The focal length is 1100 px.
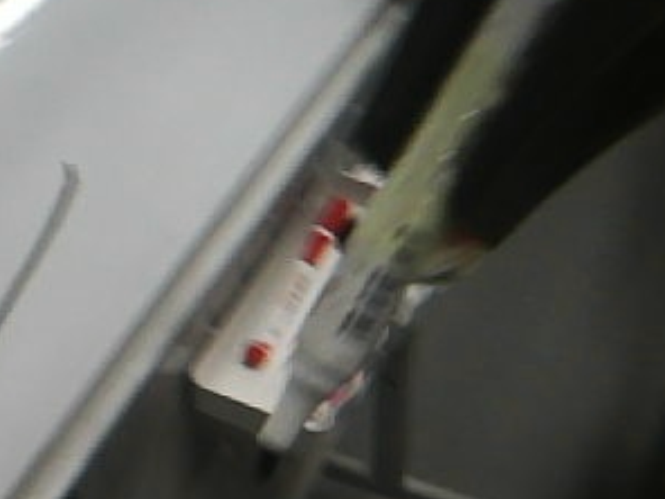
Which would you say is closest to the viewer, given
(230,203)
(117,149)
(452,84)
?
(452,84)

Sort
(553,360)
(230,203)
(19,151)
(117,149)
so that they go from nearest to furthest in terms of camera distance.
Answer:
(19,151)
(117,149)
(230,203)
(553,360)

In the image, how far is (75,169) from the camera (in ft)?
1.463

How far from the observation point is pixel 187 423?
0.625 metres

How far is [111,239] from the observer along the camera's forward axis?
0.451 metres

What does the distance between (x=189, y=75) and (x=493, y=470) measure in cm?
97.9

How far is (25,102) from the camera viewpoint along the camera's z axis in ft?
1.429

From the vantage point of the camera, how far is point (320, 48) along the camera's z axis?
57.4 cm

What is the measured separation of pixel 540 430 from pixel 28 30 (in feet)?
3.608

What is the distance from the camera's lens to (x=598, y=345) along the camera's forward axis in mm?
1521

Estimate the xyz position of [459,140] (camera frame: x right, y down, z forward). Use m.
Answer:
(0.023, -0.020, 0.208)

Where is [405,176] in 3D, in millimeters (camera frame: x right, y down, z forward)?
(14, -14, 213)

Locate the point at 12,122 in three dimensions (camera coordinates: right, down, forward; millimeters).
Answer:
(-126, -51, 429)

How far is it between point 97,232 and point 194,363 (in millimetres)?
179

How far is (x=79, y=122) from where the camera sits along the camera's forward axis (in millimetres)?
453

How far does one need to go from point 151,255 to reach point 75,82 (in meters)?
0.079

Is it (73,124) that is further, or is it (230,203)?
(230,203)

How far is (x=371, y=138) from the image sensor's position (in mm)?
220

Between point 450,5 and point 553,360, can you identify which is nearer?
point 450,5

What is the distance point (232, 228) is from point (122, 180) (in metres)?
0.058

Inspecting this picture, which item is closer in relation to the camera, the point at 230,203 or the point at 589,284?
the point at 230,203

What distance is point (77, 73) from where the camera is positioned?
458mm
